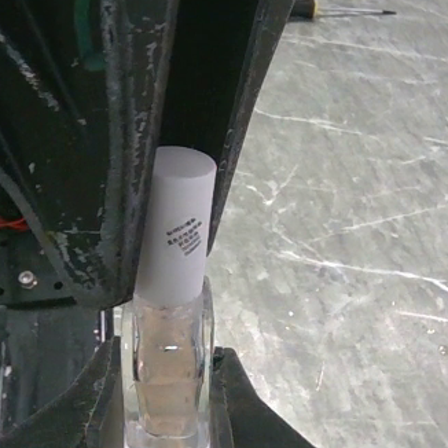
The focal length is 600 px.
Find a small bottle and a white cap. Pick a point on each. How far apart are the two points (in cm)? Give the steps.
Small bottle: at (166, 325), depth ~ 12.4 cm
White cap: at (171, 267), depth ~ 11.8 cm
Gap across the image ~ 1.2 cm
Depth gap = 12.4 - 11.8 = 0.6 cm
Straight-line distance = sqrt(gap across the image**2 + depth gap**2) = sqrt(1.2**2 + 0.6**2) = 1.3 cm
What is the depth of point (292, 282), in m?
0.41
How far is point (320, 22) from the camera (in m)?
0.55
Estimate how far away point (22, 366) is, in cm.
38.3
